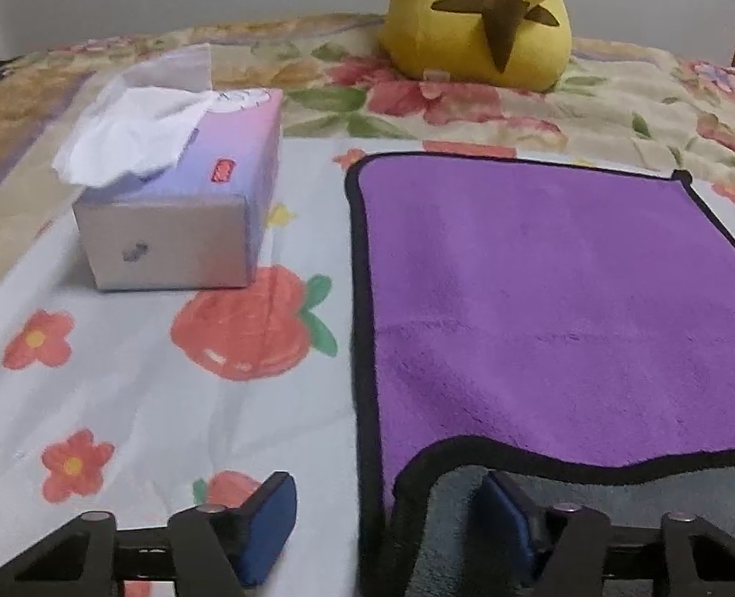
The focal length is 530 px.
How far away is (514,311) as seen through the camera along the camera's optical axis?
257 millimetres

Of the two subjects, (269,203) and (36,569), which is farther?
(269,203)

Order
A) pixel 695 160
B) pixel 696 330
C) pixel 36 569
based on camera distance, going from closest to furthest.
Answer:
1. pixel 36 569
2. pixel 696 330
3. pixel 695 160

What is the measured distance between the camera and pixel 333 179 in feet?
1.159

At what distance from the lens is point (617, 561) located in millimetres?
84

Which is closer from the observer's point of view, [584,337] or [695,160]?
[584,337]

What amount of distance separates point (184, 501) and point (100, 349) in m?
0.096

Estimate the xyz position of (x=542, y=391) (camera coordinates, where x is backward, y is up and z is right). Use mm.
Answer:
(-218, -40, 76)

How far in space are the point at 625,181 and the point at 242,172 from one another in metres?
0.302

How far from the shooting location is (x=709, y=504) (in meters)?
0.160

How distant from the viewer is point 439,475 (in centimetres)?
14.5

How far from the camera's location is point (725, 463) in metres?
0.182

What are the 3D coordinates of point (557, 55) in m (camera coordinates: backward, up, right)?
(-0.559, 0.300, 0.223)

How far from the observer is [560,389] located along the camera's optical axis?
219 mm

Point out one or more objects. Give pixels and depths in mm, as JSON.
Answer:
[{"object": "bed", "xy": [119, 382], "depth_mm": 214}, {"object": "purple towel", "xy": [565, 297], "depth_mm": 268}, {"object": "tissue box", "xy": [190, 205], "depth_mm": 231}]

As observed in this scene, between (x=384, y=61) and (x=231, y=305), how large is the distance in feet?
1.669

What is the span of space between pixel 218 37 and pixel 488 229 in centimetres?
63.4

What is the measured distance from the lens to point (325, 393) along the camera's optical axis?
215 mm
